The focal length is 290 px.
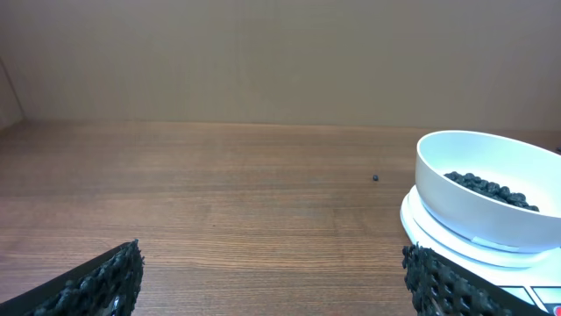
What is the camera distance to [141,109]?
23.68 inches

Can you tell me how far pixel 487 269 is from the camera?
271mm

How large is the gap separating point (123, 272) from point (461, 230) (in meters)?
0.293

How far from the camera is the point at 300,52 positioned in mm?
550

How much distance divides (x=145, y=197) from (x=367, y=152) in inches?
14.68

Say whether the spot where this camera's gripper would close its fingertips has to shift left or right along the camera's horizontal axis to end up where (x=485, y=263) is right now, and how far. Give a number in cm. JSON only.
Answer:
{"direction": "right", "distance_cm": 20.0}

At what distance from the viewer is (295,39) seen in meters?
0.538

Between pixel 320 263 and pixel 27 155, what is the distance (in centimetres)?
50.3

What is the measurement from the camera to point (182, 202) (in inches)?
14.93

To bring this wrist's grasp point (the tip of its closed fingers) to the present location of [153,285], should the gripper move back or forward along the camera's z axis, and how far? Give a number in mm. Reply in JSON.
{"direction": "forward", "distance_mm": 175}

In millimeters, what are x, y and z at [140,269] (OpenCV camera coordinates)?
(-47, 37, 94)

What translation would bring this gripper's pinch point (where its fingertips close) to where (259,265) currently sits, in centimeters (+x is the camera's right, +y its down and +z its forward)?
(-2.1, 7.7, 19.9)

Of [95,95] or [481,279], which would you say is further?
[95,95]

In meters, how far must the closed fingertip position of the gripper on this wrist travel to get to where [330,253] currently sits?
0.235

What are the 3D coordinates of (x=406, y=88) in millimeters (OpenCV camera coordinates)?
(258, -146, 587)

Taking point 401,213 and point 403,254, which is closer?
point 403,254

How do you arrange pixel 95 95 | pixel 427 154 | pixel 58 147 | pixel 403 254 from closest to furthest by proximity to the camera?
pixel 403 254
pixel 427 154
pixel 58 147
pixel 95 95

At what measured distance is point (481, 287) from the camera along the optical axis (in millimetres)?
69

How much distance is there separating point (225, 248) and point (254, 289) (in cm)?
6.1

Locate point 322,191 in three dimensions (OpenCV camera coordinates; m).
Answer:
(0.058, 0.047, 0.410)

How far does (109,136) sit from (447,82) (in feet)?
2.236

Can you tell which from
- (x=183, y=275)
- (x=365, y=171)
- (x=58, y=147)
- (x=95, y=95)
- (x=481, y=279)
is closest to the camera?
(x=481, y=279)

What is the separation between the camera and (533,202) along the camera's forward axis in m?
0.323

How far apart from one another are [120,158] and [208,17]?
293 millimetres

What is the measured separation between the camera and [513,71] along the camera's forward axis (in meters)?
0.572

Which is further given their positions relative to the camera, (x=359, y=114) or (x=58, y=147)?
(x=359, y=114)

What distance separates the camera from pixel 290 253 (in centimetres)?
31.1
